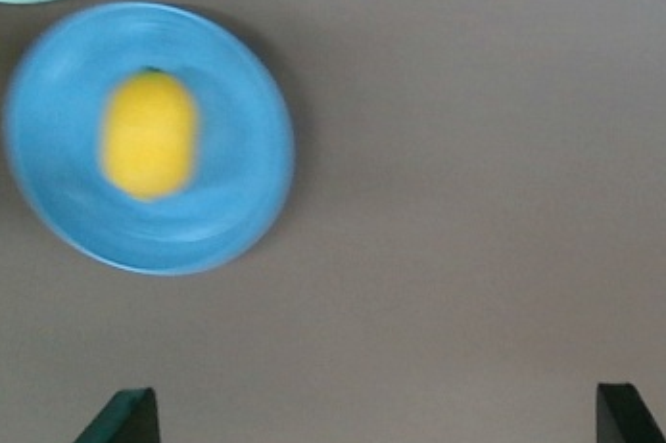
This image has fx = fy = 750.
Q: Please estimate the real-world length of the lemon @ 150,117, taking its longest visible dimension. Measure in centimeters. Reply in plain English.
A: Based on the photo, the length of the lemon @ 150,117 is estimated at 8.6 cm.
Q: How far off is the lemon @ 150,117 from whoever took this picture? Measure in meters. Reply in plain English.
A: The camera sees the lemon @ 150,117 at a depth of 0.480 m.
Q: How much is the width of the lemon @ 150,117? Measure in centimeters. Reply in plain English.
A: Measured across, the lemon @ 150,117 comes to 6.0 cm.
